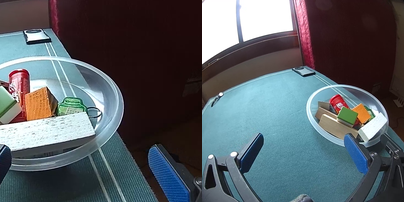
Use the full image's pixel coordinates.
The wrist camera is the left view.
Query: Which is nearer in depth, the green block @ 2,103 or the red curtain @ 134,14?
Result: Closer: the green block
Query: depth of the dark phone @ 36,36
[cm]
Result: Around 48.5 cm.
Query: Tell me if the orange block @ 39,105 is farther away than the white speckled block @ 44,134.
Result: Yep.
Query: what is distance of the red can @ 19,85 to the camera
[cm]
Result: 20.2 cm.
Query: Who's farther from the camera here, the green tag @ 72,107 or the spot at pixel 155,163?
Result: The green tag @ 72,107 lies farther out.
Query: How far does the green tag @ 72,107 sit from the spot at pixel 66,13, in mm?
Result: 428 mm or so.
